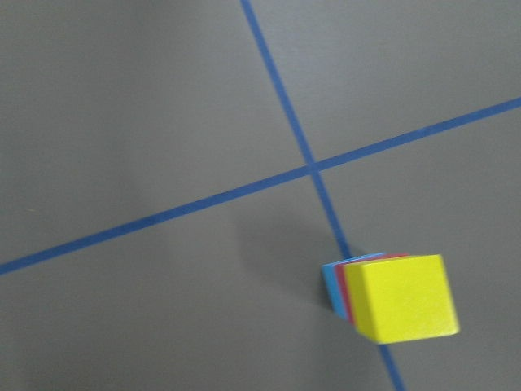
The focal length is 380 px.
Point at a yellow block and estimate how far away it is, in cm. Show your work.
Position in the image: (400, 296)
Edges: (352, 306), (450, 291)
Size in pixels = √((450 - 352)² + (306 - 291)²) = 99 px
Real size ≈ 6.7 cm
Distance = focal length · real size / size in pixels = 380 · 6.7 / 99 = 25.7 cm
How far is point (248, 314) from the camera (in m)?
0.368
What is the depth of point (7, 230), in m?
0.374
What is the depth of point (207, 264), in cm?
37.4
